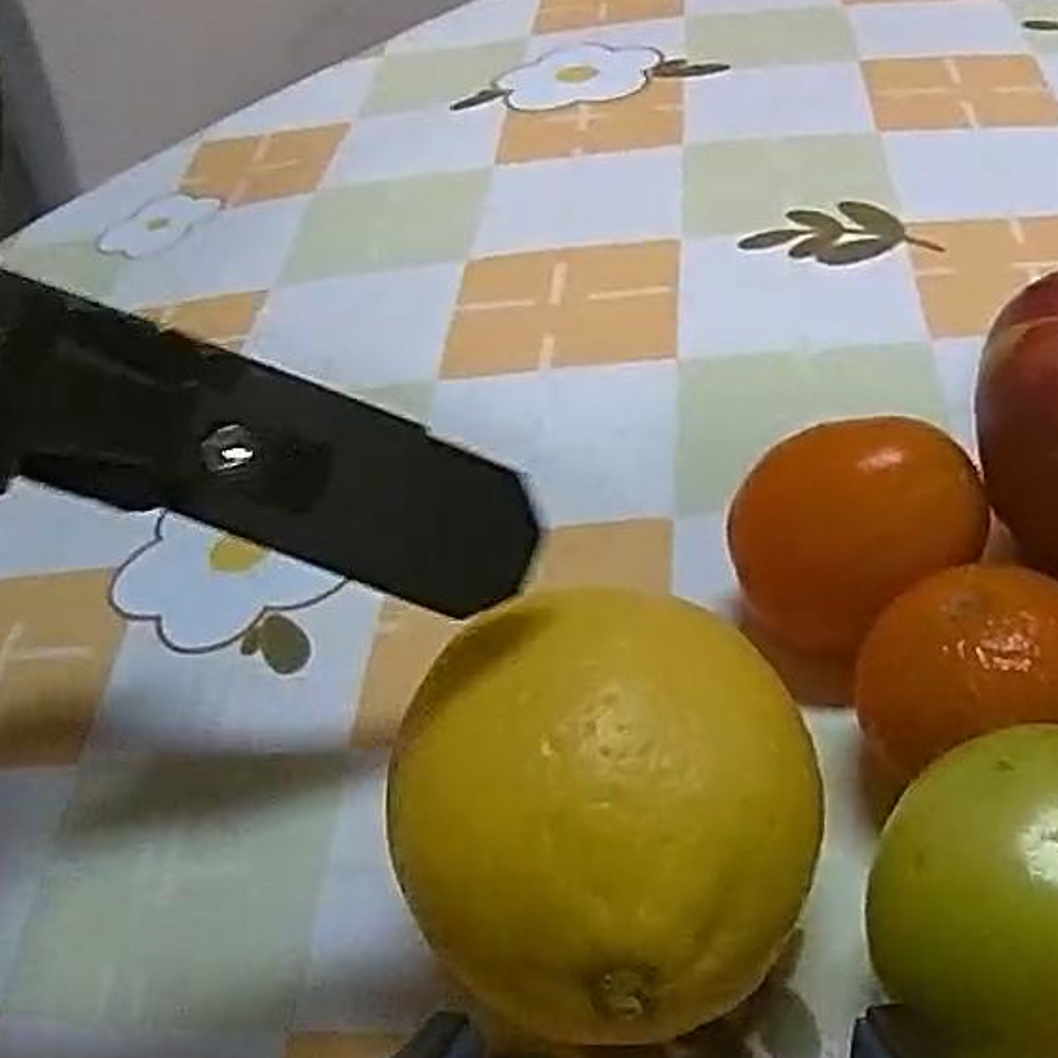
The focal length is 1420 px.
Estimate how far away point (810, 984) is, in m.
0.197
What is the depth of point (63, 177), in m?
1.258
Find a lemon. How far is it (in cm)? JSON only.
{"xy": [604, 774], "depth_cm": 15.0}
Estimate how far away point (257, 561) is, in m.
0.282
